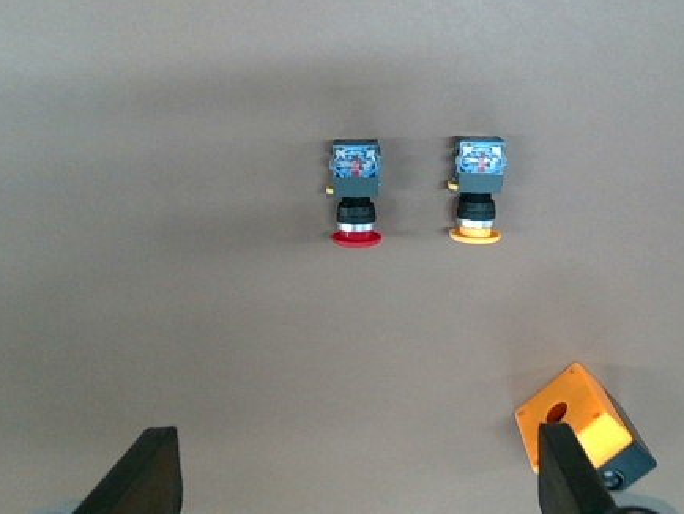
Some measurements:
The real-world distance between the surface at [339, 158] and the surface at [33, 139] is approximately 0.233 m.
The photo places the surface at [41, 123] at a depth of 0.467 m.
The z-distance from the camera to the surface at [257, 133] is 0.457 m.
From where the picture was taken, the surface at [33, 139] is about 0.472 m away.
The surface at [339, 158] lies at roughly 0.432 m from the camera.
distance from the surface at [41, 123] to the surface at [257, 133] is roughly 0.161 m
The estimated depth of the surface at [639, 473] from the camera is 0.449 m.
